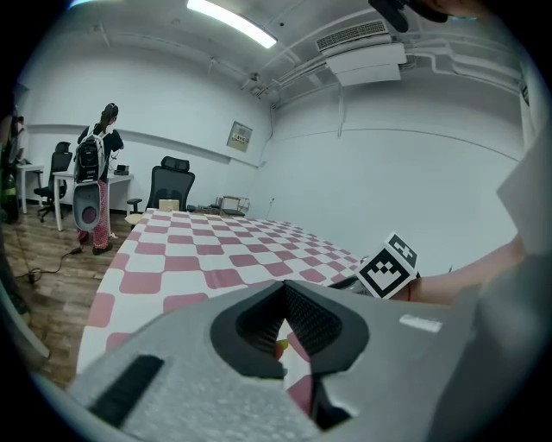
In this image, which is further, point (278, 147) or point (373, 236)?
point (278, 147)

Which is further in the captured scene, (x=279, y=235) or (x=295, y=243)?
(x=279, y=235)

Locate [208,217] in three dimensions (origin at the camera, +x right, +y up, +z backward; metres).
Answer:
(-0.392, 0.008, -0.668)

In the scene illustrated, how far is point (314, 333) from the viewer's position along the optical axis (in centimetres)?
7.2

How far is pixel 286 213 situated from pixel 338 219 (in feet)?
3.009

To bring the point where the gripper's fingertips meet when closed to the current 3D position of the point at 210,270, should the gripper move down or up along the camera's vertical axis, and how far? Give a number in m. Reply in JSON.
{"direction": "down", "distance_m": 0.075}

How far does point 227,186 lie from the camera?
8.784 ft

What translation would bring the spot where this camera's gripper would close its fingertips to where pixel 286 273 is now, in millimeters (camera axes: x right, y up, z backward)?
(15, -113, -276)

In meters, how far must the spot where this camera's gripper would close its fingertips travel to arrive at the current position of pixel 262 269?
0.283

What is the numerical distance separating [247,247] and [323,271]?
0.303 m

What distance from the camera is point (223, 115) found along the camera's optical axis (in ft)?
6.736

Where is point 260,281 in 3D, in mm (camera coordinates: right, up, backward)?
(-49, -160, -312)

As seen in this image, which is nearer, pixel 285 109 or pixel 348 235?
pixel 348 235

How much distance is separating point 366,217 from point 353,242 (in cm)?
32.6

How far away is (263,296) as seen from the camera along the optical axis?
82 mm

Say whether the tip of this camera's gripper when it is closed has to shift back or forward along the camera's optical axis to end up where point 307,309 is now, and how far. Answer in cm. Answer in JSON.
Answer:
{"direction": "back", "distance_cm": 3.1}

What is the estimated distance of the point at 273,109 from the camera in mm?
2591

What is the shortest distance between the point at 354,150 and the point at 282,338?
1946mm

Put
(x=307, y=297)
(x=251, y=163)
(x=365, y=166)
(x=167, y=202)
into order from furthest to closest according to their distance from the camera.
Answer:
(x=251, y=163)
(x=365, y=166)
(x=167, y=202)
(x=307, y=297)

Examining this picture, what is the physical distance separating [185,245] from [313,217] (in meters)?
1.703

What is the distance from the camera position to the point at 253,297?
0.081 metres

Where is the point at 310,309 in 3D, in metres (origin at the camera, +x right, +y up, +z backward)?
(0.021, -0.061, -0.077)

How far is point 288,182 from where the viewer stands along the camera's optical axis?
89.38 inches

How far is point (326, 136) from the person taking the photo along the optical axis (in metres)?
1.755

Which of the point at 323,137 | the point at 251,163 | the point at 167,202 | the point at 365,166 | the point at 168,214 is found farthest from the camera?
the point at 251,163

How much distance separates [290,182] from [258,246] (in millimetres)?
1893

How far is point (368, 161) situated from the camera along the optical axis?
1.321m
